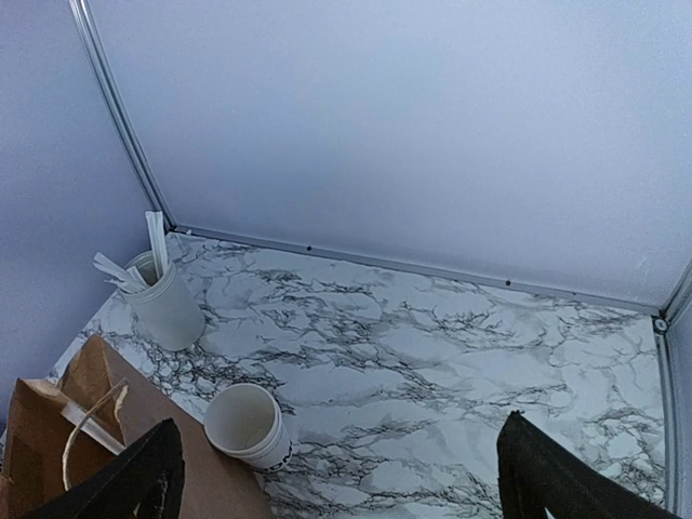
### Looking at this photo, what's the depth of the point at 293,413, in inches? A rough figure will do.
20 inches

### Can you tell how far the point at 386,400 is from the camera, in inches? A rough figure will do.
20 inches

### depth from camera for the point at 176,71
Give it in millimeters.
622 millimeters

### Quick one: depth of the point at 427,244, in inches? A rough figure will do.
26 inches

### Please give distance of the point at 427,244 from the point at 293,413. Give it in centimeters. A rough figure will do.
38 centimeters

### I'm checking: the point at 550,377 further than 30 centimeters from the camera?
yes

